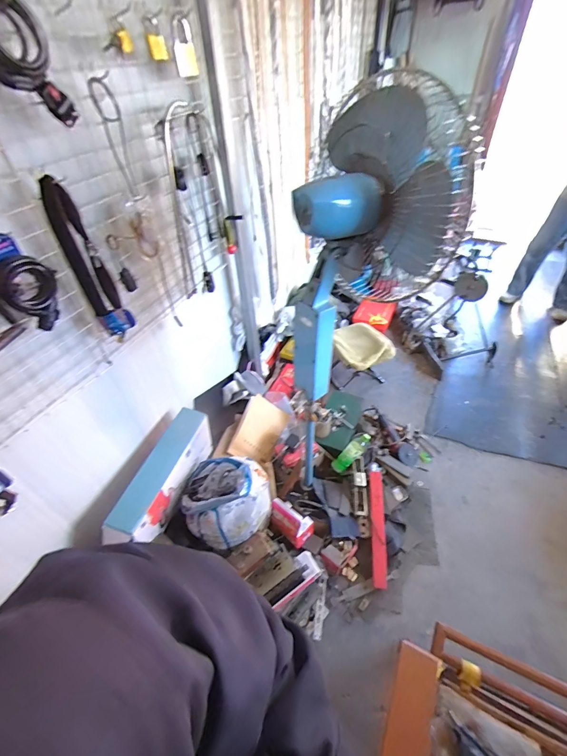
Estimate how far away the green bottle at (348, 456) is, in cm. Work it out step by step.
Opposite edges: (369, 435), (335, 472)
Real size ≈ 20.5 cm
Apparent size = sqrt((369 - 335)^2 + (472 - 435)^2) = 50 px
Focal length ≈ 340 px
Distance from the camera = focal length * real size / apparent size = 340 * 20.5 / 50 = 139.4 cm
